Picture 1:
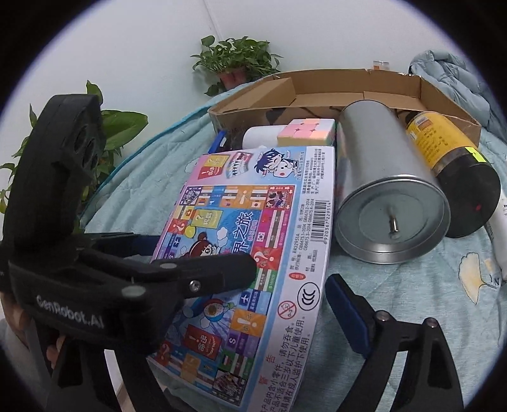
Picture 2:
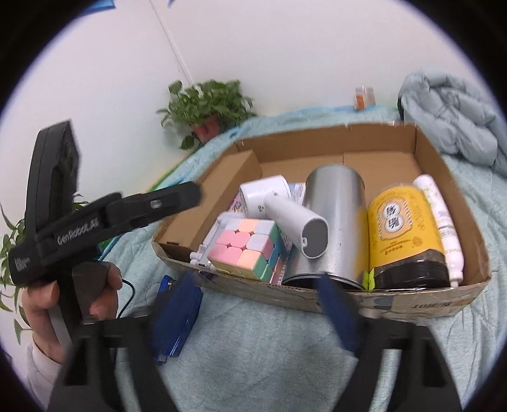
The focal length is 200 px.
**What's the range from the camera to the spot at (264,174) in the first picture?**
12.8 cm, roughly.

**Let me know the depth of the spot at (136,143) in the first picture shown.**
The camera is 66.2 cm from the spot at (136,143) in the first picture shown.

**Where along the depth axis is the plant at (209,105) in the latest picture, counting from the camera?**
Roughly 71.3 cm from the viewpoint.

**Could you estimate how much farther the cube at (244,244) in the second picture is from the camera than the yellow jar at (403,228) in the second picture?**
5.4 cm more distance.

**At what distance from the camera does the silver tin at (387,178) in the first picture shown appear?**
That's 7.9 cm.

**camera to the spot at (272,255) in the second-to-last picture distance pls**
Its depth is about 10.1 cm.

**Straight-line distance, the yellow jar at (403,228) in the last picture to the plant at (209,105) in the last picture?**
I get 82.8 cm.

